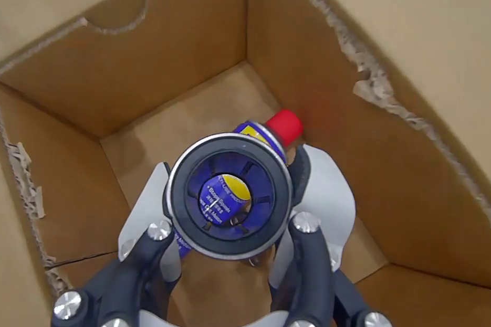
The span of the cylinder from edge to edge is 5 cm.
The estimated depth of the can from the camera is 26 cm.
